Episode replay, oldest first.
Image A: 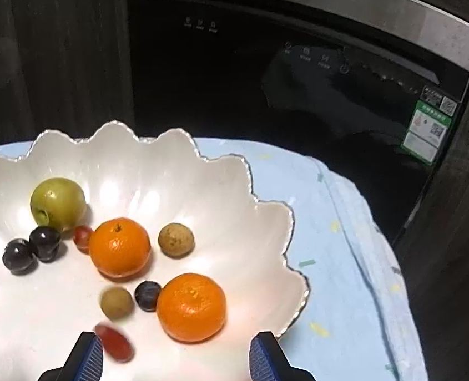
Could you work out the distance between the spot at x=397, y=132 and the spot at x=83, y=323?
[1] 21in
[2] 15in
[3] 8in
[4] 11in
2

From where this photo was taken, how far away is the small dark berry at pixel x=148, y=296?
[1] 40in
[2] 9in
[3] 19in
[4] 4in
2

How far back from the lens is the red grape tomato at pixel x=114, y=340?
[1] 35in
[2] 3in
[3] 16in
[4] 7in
4

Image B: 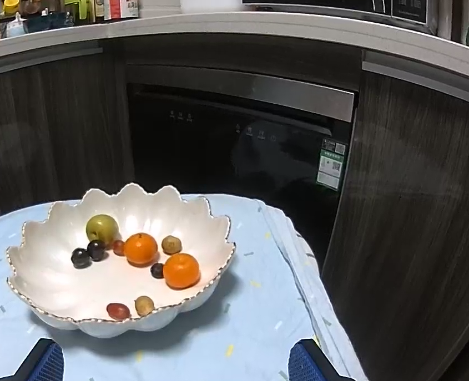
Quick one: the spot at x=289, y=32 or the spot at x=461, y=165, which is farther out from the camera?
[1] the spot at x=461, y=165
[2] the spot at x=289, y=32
2

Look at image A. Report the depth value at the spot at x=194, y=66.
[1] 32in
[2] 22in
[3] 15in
2

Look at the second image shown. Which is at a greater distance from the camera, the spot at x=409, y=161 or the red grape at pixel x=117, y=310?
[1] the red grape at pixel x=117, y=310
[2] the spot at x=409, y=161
2

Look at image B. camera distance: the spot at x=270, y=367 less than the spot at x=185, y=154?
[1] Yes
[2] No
1

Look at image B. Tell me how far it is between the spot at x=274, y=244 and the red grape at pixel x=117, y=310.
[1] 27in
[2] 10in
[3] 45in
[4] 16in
2

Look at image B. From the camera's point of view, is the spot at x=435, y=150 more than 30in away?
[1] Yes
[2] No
2

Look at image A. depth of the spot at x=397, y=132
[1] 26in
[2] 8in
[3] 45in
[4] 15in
4

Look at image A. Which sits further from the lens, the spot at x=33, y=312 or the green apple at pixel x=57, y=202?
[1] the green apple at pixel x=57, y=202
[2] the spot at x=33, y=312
1

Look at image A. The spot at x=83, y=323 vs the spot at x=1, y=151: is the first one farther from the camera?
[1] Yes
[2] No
2

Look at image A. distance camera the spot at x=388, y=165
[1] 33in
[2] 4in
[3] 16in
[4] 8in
3

